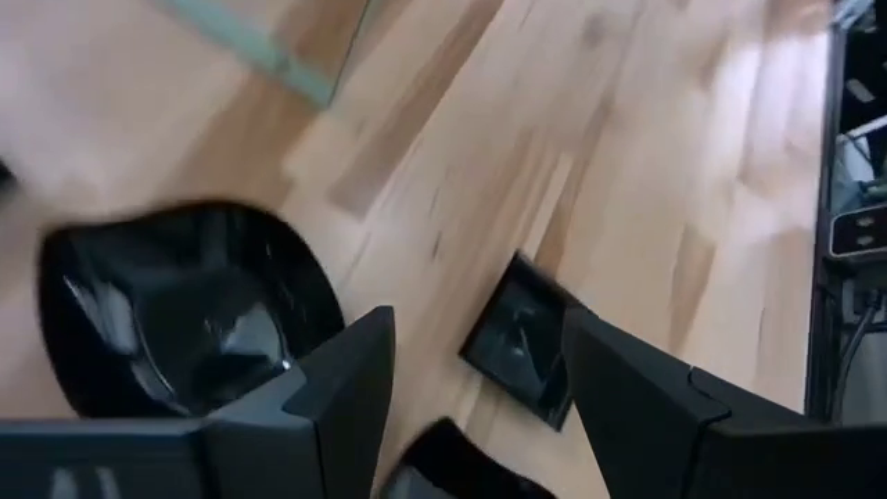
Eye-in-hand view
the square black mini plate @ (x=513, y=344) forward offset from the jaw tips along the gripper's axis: 8.4 cm
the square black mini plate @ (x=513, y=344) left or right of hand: Right
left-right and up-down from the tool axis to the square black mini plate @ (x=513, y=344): Right 2.0 cm / down 5.4 cm
